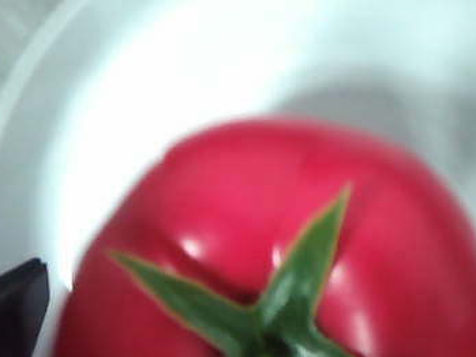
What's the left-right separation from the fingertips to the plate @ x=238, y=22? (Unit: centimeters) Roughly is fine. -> Left: 1 cm
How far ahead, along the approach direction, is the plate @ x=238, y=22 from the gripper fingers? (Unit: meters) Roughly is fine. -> 0.05 m
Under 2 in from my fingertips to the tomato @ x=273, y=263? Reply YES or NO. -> YES
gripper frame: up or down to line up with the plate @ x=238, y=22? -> Up
